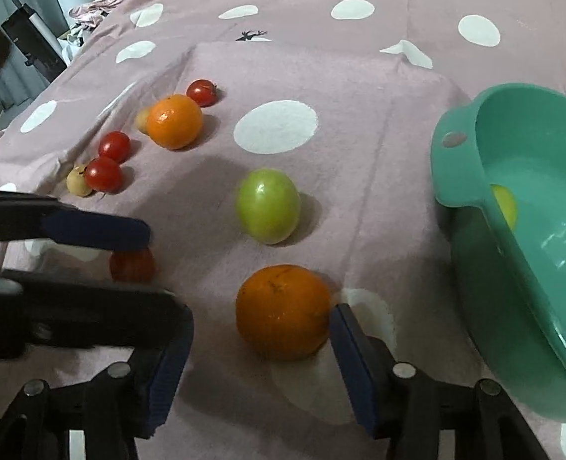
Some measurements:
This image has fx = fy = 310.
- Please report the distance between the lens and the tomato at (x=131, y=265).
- It's 156 millimetres away.
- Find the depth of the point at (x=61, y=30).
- It's about 982 millimetres away.
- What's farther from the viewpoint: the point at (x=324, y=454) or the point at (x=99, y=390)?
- The point at (x=324, y=454), it's more distant.
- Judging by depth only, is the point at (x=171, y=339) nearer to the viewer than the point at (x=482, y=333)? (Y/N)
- Y
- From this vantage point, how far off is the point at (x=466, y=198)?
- Looks like 95 millimetres.
